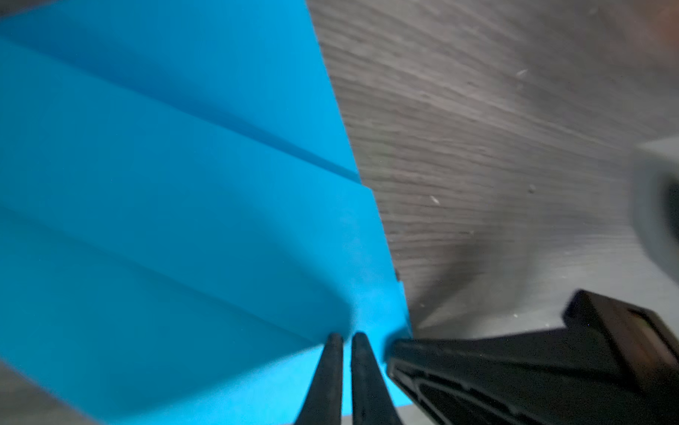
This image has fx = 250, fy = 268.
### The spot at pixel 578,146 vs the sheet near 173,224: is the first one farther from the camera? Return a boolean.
true

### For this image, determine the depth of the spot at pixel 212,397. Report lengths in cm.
The spot at pixel 212,397 has a depth from the camera of 8.8 cm.

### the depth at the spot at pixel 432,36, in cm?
From the lens, the spot at pixel 432,36 is about 7.6 cm away.

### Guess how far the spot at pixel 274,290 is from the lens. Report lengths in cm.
The z-distance from the camera to the spot at pixel 274,290 is 8.3 cm.

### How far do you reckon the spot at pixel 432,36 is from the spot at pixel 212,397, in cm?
A straight line from the spot at pixel 432,36 to the spot at pixel 212,397 would be 13.4 cm long.

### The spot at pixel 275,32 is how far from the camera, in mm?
The camera sees the spot at pixel 275,32 at a depth of 61 mm.

